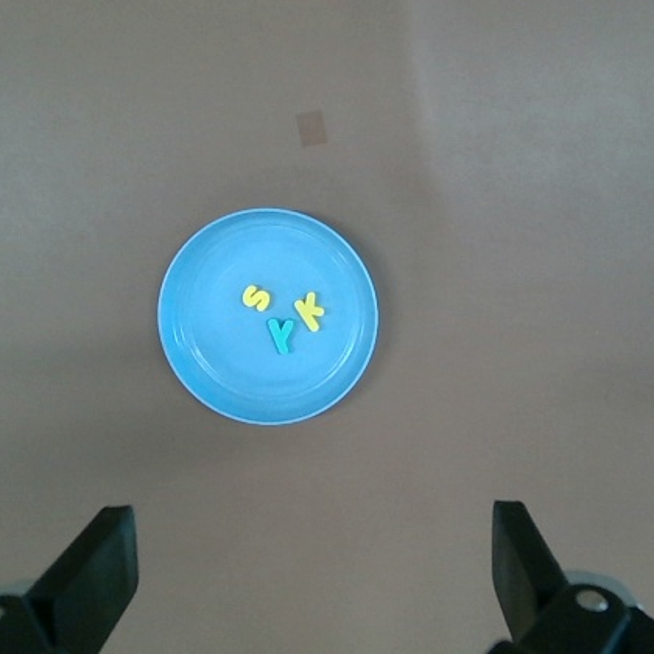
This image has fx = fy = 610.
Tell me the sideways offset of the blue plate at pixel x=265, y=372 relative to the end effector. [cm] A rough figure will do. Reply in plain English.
Just about 7 centimeters left.
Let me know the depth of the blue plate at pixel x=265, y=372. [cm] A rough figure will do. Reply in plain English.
About 57 centimeters.
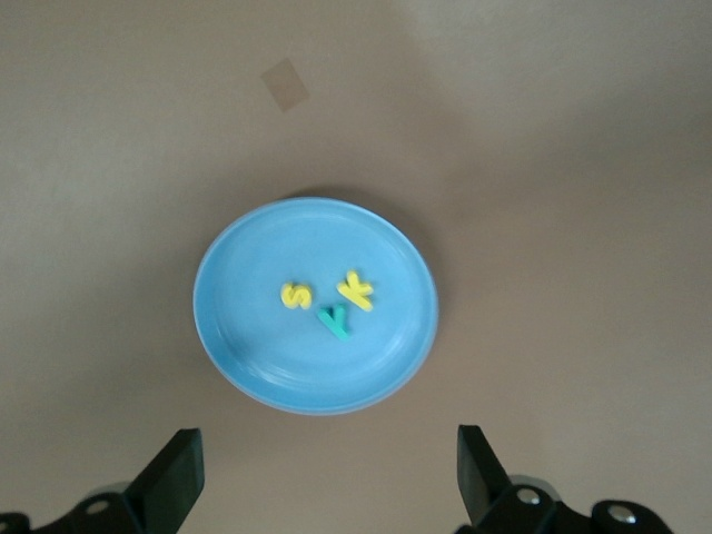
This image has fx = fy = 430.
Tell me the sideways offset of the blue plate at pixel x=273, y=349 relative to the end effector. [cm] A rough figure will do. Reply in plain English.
Just about 7 centimeters left.
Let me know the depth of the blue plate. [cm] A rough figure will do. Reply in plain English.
About 38 centimeters.
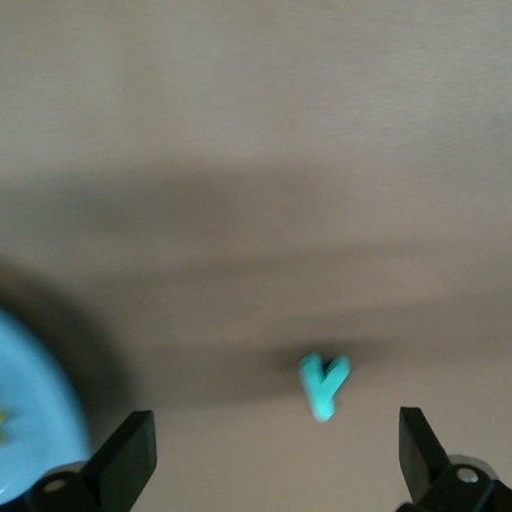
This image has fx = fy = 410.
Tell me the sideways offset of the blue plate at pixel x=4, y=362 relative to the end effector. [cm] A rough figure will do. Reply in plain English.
Just about 14 centimeters left.
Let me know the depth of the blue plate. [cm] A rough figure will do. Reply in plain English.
About 20 centimeters.
